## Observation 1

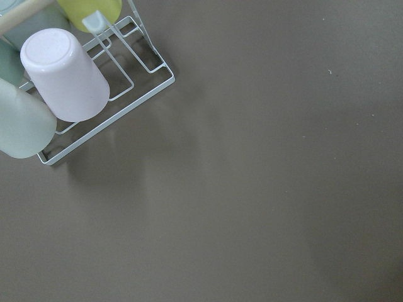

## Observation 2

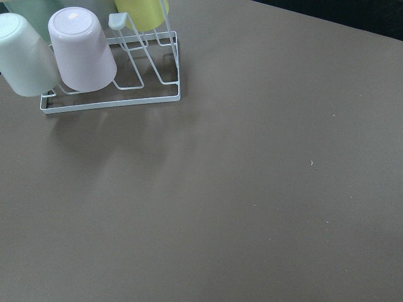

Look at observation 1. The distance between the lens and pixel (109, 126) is 43.4 cm.
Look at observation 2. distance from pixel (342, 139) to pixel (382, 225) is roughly 12.9 cm
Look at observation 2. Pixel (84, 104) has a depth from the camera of 47.3 cm.
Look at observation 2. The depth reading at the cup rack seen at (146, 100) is 47.0 cm.
